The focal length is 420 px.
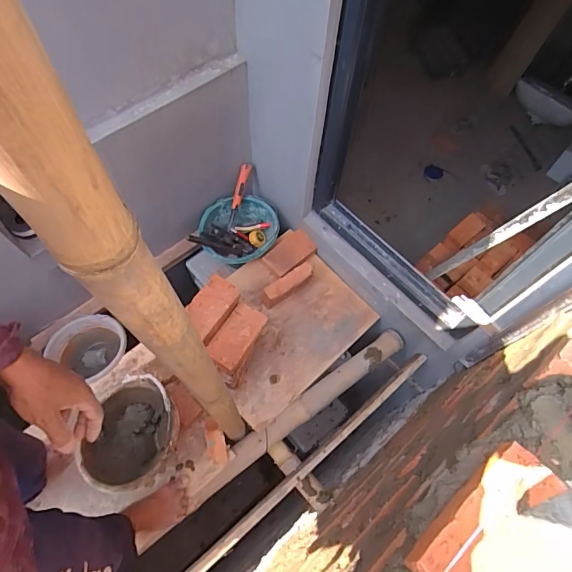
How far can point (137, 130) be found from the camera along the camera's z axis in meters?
1.15

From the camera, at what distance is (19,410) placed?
0.45 meters

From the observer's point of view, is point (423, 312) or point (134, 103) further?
point (423, 312)

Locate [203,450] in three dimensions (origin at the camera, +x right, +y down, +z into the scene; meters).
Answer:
(-0.233, 0.465, 1.178)

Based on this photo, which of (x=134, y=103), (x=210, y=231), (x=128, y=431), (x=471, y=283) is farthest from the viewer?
(x=471, y=283)

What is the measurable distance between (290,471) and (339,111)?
104.5 cm

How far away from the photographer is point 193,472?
3.774 ft

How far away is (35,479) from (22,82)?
0.94 meters

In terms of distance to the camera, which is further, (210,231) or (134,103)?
(210,231)

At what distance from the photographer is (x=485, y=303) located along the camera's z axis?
1.05m

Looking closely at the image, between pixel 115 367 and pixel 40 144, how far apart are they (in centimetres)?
120.1

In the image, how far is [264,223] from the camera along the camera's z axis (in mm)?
1527

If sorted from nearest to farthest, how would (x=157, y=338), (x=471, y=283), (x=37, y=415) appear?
(x=157, y=338), (x=37, y=415), (x=471, y=283)

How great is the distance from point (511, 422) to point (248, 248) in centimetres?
110.8

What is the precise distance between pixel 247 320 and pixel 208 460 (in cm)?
40.6

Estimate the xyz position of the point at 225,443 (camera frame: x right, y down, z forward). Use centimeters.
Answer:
(-16.8, 43.8, 115.7)

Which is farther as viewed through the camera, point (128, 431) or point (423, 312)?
point (423, 312)

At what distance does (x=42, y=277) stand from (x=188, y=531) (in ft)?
6.17

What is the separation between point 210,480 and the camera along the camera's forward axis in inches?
45.00

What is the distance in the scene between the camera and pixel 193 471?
3.778ft

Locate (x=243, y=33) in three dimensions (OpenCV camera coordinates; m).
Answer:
(-0.109, -0.652, 1.078)

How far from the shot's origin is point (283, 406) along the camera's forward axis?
4.161 feet

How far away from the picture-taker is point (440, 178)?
2.67 m
